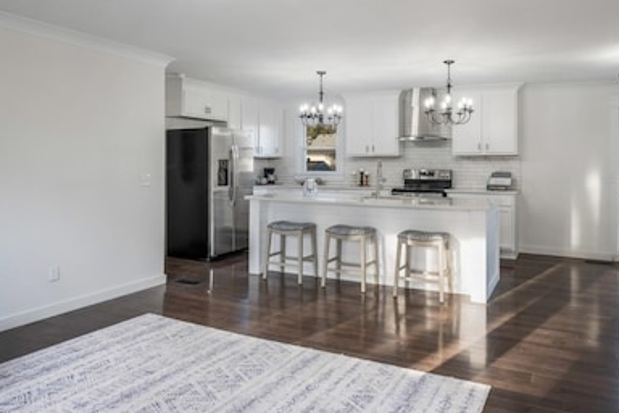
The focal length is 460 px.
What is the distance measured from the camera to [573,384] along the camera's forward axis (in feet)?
9.01

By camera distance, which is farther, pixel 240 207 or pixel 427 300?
pixel 240 207

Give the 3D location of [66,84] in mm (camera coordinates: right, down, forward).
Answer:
(-2115, -1094, 4211)

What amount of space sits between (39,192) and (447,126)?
5.31 meters

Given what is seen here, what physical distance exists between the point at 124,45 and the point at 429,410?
13.5 feet

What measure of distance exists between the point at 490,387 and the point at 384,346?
2.83ft

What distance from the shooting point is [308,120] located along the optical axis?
635cm

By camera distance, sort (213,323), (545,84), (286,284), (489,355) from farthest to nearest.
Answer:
(545,84)
(286,284)
(213,323)
(489,355)

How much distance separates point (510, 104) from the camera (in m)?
6.24

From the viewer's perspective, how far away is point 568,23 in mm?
3423

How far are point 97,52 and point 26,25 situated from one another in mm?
650

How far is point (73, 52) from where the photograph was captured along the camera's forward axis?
4218 millimetres

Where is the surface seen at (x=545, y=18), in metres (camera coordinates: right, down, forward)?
(1.86, -1.48, 3.32)

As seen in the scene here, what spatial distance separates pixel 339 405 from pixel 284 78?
4.49 m

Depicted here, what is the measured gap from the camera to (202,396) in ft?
9.30

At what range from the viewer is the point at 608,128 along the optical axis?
5838 mm

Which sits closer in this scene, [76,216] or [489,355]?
[489,355]

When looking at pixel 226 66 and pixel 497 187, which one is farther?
pixel 497 187

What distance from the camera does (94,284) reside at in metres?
4.65

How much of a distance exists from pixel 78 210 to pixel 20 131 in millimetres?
845

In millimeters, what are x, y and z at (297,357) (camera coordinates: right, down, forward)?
(-62, 1005, 3287)

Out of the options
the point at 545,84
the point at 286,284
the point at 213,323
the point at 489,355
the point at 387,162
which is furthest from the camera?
the point at 387,162

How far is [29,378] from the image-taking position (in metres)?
3.15
